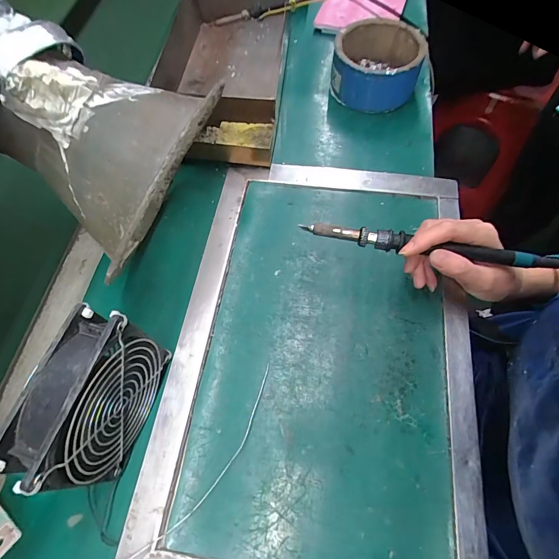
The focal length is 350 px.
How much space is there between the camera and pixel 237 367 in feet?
1.182

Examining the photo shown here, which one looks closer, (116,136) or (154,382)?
(116,136)

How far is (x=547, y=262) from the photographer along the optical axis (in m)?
0.312

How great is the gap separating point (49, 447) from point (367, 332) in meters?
0.285

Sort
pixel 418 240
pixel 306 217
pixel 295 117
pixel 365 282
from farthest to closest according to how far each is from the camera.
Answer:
pixel 295 117 → pixel 306 217 → pixel 365 282 → pixel 418 240

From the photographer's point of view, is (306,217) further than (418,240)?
Yes

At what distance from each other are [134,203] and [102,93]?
0.096m

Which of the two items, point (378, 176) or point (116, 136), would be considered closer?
point (116, 136)

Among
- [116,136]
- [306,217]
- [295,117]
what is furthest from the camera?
[295,117]

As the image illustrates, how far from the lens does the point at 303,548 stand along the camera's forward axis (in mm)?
289

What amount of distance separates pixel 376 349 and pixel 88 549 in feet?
1.005

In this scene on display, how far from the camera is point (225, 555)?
0.288 meters

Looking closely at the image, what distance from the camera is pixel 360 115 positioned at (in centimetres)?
50.9

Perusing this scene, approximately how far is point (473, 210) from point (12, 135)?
1.203 m

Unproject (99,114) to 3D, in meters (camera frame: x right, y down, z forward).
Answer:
(-0.137, -0.125, 0.267)

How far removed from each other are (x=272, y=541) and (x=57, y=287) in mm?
346

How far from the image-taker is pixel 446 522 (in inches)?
11.62

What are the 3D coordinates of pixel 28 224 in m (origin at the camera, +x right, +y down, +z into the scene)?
(-0.285, -0.063, 0.399)

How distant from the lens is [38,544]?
0.986 feet

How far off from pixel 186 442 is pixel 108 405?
0.299 ft

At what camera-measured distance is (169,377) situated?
354 mm

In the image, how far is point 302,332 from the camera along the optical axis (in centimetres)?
37.3

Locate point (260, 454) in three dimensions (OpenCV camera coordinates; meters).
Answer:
(-0.018, 0.161, 0.323)
